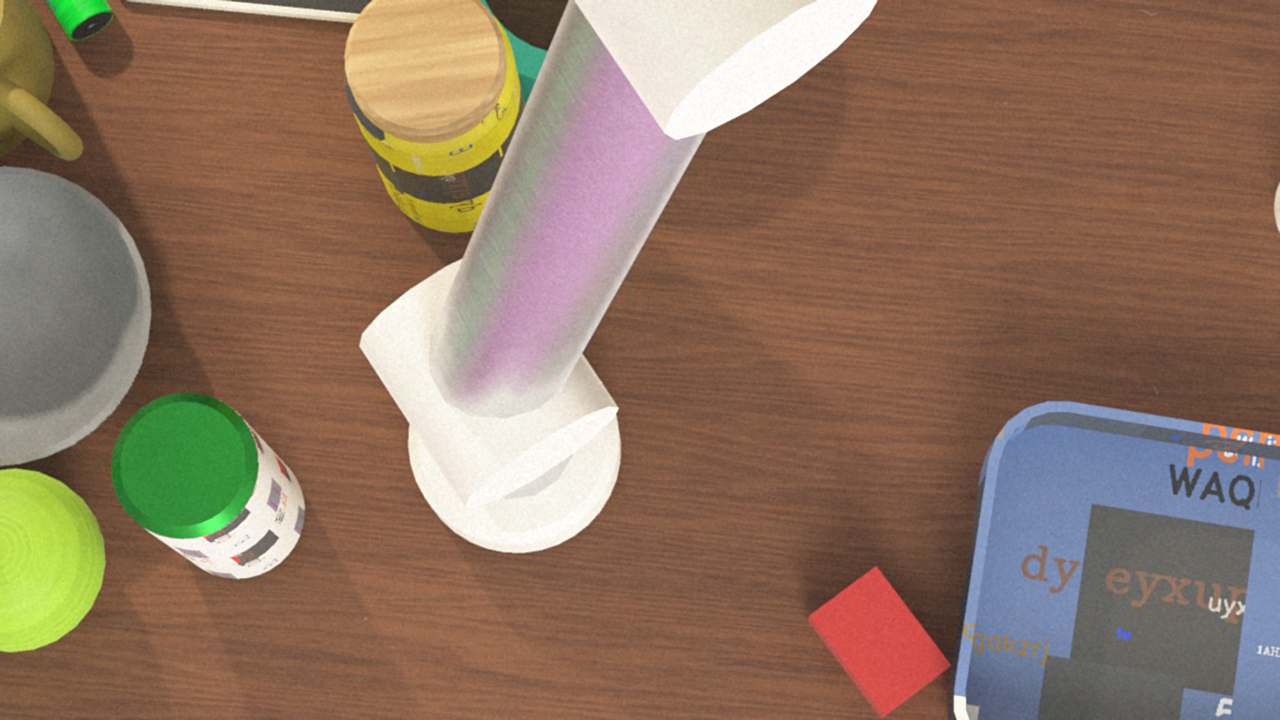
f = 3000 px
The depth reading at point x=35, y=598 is 113.7 cm.
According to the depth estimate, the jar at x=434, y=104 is 107.4 cm from the camera.
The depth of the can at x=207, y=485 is 106.7 cm.
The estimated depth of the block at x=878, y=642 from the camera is 116.5 cm.
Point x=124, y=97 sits 123.3 cm from the camera.
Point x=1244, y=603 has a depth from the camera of 118.2 cm.
